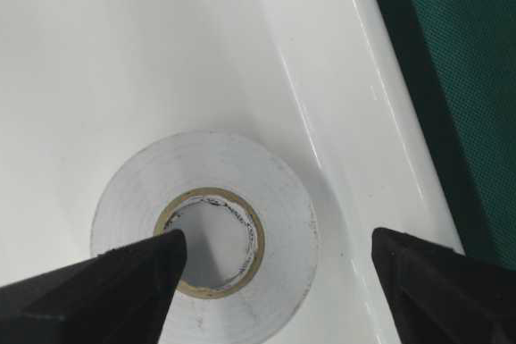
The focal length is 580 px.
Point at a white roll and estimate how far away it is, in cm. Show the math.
Pixel: (240, 205)
Endpoints: (146, 147), (277, 330)
Apparent size = √((277 - 146)² + (330 - 147)²) = 225 px
True size ≈ 7.5 cm
Depth = focal length × true size / apparent size = 580 × 7.5 / 225 = 19.3 cm
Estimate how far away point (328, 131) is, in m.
0.22
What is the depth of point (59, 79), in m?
0.21
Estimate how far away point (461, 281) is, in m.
0.10
